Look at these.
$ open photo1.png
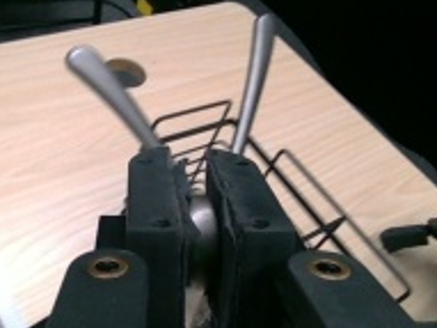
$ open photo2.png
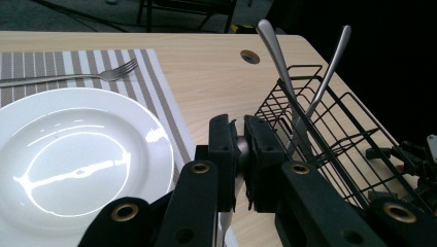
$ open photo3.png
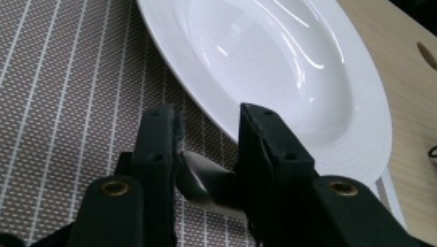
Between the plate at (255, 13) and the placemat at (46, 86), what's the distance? The distance from the plate at (255, 13) to the placemat at (46, 86) is 0.181 m.
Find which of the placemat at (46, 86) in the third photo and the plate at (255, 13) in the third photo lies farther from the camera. Given the placemat at (46, 86) in the third photo and the plate at (255, 13) in the third photo, the farther one from the lens is the plate.
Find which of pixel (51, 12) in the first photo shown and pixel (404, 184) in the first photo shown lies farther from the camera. When pixel (51, 12) in the first photo shown and pixel (404, 184) in the first photo shown are compared by camera distance, the farther is pixel (51, 12) in the first photo shown.
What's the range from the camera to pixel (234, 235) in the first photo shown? Measured from the camera, pixel (234, 235) in the first photo shown is 0.082 m away.
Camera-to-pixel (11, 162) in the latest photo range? The depth of pixel (11, 162) in the latest photo is 0.123 m.
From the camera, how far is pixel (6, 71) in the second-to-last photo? Pixel (6, 71) in the second-to-last photo is at a depth of 0.316 m.
